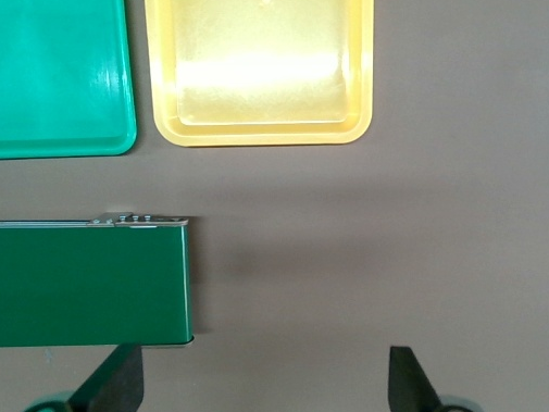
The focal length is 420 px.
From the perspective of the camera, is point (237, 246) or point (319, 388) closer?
point (237, 246)

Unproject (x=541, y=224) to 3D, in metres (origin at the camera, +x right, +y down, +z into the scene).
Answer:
(0.371, 0.026, 0.560)

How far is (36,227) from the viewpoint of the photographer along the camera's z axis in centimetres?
49.8

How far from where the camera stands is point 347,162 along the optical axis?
21.48 inches

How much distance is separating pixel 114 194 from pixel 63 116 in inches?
4.47

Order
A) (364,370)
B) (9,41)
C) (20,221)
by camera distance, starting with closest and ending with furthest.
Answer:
(9,41) < (20,221) < (364,370)

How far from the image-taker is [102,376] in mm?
128

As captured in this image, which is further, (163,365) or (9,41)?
(163,365)

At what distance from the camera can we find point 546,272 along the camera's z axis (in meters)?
0.57

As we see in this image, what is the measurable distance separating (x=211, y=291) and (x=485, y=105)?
44.0cm

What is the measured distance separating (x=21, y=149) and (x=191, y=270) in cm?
25.9

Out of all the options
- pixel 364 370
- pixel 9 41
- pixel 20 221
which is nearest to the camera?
pixel 9 41

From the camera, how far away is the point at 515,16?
50.8 centimetres

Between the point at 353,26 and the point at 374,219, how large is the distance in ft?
0.81

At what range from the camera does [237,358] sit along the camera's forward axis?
0.60m

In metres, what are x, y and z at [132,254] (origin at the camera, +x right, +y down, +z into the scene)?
(-0.167, 0.058, 0.504)

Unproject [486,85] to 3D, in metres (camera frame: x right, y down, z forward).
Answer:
(0.274, -0.156, 0.525)

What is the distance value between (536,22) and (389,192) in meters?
0.28

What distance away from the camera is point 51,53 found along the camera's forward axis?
1.720ft

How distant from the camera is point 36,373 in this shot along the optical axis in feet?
2.00

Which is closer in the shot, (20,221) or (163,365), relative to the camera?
(20,221)

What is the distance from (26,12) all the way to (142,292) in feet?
1.20

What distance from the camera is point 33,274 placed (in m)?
0.51
